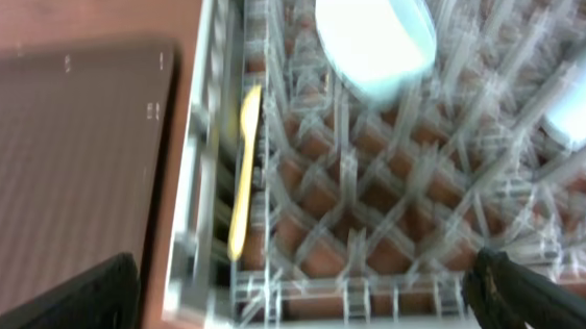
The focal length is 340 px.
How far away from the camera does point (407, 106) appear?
0.270 meters

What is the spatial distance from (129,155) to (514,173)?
36.3cm

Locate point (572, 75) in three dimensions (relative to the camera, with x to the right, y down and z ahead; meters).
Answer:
(0.212, -0.067, 0.248)

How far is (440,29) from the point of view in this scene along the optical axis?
1.066 ft

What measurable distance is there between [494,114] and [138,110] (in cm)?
36.4

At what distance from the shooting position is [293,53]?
0.365 metres

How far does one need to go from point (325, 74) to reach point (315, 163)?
10.2 cm

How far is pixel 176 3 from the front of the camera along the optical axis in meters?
0.448

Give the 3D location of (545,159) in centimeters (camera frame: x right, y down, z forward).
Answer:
(21.7, -0.4, 28.4)

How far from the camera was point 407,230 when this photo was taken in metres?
0.283

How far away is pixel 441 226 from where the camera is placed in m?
0.279

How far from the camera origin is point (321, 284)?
0.889 feet

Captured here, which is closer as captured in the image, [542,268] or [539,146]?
[542,268]

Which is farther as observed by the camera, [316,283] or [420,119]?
[420,119]

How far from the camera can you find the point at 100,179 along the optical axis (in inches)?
13.61

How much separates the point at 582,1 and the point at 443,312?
35.9 cm

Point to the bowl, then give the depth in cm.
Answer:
[373, 23], 24.1 cm

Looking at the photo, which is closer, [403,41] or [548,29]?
[403,41]
